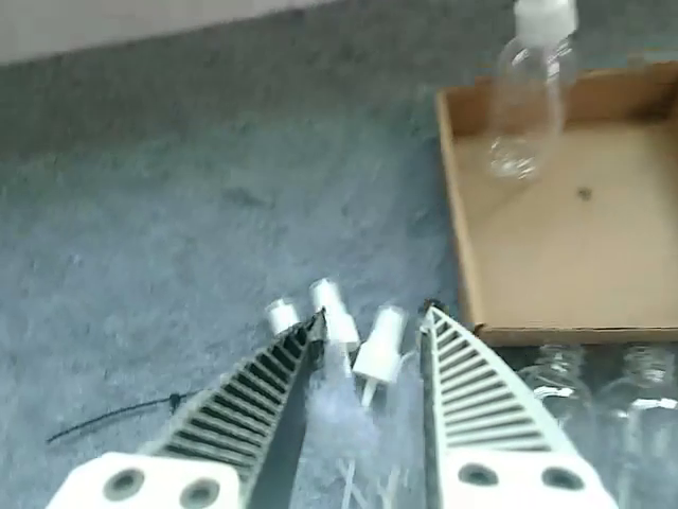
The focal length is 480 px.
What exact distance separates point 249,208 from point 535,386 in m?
0.203

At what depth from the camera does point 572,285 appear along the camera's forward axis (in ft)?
0.877

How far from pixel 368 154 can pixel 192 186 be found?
12.5 centimetres

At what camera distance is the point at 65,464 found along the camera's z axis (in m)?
0.269

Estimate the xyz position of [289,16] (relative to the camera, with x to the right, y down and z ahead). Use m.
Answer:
(-0.040, -0.196, 0.397)

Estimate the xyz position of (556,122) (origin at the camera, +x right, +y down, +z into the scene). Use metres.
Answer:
(0.117, -0.071, 0.258)

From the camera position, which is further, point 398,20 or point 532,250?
point 398,20

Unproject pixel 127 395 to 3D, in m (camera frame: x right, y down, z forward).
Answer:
(-0.123, 0.082, 0.280)

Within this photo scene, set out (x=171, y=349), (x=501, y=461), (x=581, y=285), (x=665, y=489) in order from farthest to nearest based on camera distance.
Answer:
1. (x=171, y=349)
2. (x=581, y=285)
3. (x=665, y=489)
4. (x=501, y=461)

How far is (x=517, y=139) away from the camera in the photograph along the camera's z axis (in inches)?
11.75

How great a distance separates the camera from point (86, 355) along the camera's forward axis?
295 millimetres

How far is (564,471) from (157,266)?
286mm

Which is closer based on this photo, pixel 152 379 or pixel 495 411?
pixel 495 411

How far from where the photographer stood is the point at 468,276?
23.7 cm

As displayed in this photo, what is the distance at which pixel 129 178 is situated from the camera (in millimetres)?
348

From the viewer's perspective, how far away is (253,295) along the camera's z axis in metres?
0.295

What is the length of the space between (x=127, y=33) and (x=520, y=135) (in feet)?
1.097

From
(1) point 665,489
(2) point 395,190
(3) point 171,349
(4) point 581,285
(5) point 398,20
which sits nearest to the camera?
(1) point 665,489

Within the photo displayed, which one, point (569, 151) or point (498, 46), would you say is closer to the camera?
point (569, 151)

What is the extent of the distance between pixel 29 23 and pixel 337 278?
0.343 meters

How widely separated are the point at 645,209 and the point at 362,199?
6.56 inches

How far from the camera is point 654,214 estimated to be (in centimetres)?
27.8

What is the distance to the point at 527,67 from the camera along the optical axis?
0.748ft
